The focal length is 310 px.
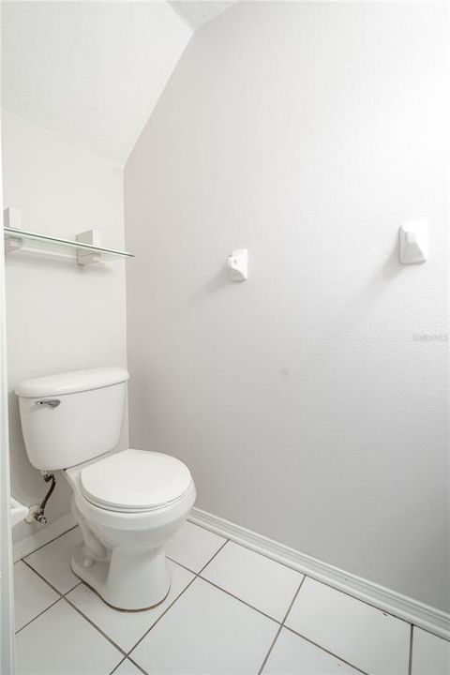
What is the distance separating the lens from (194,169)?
1300 mm

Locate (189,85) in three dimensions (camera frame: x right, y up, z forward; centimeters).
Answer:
(-15, 105, 129)

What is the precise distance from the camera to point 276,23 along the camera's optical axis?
1.08 meters

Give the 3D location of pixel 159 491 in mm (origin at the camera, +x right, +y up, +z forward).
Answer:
(-204, -482, 967)

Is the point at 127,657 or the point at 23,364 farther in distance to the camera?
the point at 23,364

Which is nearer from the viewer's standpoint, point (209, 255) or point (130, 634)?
point (130, 634)

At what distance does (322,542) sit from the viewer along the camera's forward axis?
3.67 feet

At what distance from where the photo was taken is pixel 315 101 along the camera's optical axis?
1.03 m

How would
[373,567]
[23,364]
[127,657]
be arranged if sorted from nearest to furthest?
1. [127,657]
2. [373,567]
3. [23,364]

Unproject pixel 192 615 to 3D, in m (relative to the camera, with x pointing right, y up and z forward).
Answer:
(-0.10, -0.89, 0.99)

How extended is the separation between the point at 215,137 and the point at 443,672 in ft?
6.11

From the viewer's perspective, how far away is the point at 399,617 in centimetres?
98

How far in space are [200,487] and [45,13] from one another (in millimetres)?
1852

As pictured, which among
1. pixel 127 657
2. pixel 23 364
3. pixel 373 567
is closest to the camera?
pixel 127 657

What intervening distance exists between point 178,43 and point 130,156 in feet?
1.58

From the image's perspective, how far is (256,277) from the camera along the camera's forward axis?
3.88ft

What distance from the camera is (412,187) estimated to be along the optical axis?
2.94 feet

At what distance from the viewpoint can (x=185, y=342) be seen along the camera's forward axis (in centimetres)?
139

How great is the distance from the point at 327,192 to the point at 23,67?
3.77 ft

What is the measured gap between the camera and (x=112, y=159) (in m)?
1.49

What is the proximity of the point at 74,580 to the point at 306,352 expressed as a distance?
117cm

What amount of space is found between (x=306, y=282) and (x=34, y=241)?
1.03m

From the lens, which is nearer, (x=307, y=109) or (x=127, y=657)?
(x=127, y=657)
